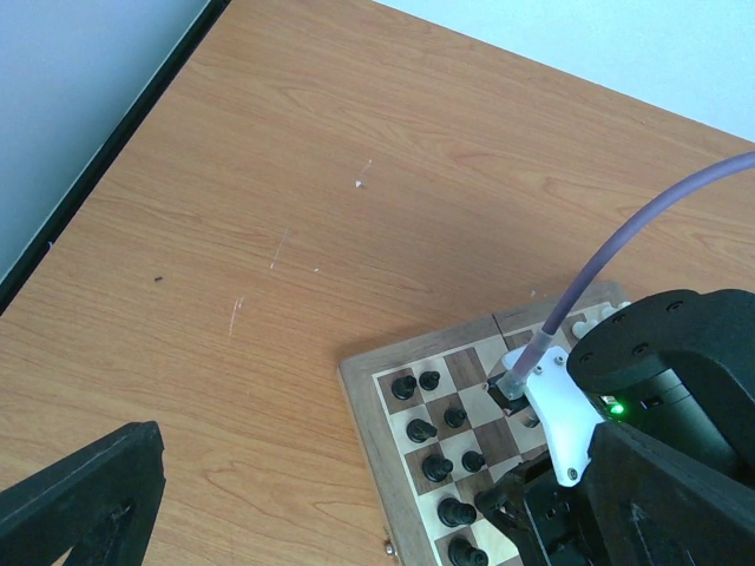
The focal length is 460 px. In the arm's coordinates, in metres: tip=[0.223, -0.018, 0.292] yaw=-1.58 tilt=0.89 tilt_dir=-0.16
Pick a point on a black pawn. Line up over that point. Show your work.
Black pawn: at (437, 468)
Where the gripper would land: (308, 488)
Error right in the picture ≈ 0.090 m
Error up in the picture ≈ 0.013 m
Picture right, in the arm's axes = (cos(yaw), sin(yaw)) = (cos(-1.58), sin(-1.58)) = (-0.009, -1.000)
Picture up, in the arm's axes = (-sin(yaw), cos(yaw)) = (1.000, -0.009)
Move = error right × picture right + error up × picture up = 0.090 × (-0.009, -1.000) + 0.013 × (1.000, -0.009) = (0.012, -0.090) m
Goal = tip + move = (0.223, -0.018) + (0.012, -0.090) = (0.235, -0.108) m
Length of the move = √(0.012² + (-0.090)²) = 0.091 m
Lined up before the move (within 0.02 m)? 0.091 ≥ 0.02, so no
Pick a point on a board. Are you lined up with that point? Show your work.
Board: at (465, 353)
Where the gripper would land: (308, 488)
Error right in the picture ≈ 0.122 m
Error up in the picture ≈ 0.105 m
Picture right, in the arm's axes = (cos(yaw), sin(yaw)) = (cos(-1.58), sin(-1.58)) = (-0.009, -1.000)
Picture up, in the arm's axes = (-sin(yaw), cos(yaw)) = (1.000, -0.009)
Move = error right × picture right + error up × picture up = 0.122 × (-0.009, -1.000) + 0.105 × (1.000, -0.009) = (0.104, -0.123) m
Goal = tip + move = (0.223, -0.018) + (0.104, -0.123) = (0.327, -0.141) m
Length of the move = √(0.104² + (-0.123)²) = 0.161 m
Lined up (within 0.02 m)? 0.161 ≥ 0.02, so no
